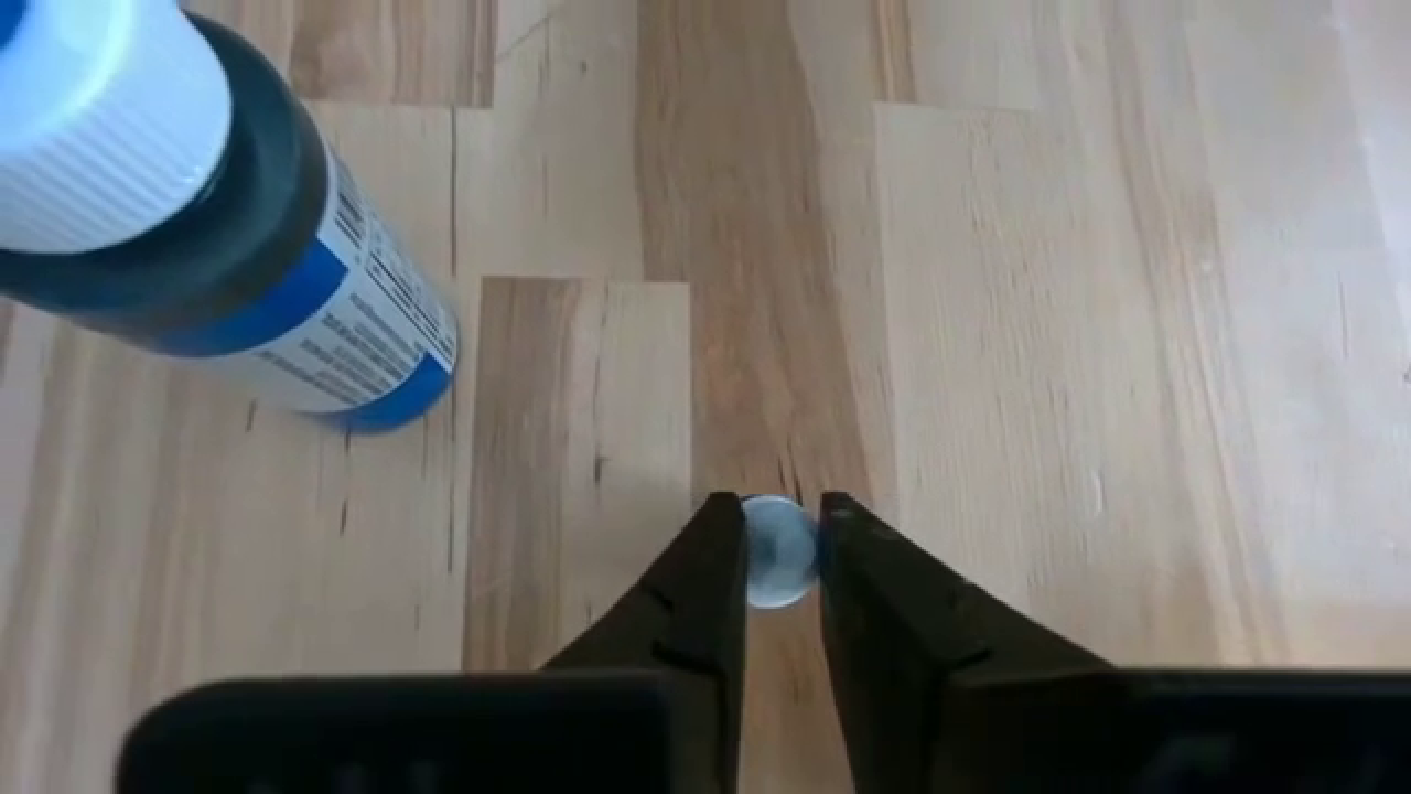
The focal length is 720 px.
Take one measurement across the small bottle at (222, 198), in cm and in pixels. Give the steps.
True size ≈ 3.2 cm
Endpoints: (160, 351), (275, 69)
Apparent size = √((275 − 160)² + (351 − 69)²) = 305 px
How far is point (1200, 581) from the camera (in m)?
0.151
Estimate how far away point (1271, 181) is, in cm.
17.1
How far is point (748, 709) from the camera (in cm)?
13.5
